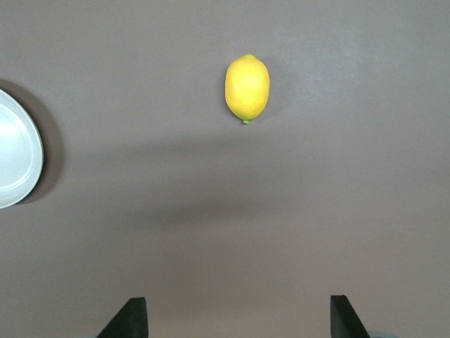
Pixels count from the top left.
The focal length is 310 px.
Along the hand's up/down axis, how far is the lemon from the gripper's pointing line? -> 0.167 meters up
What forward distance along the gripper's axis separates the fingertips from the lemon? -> ~0.266 meters
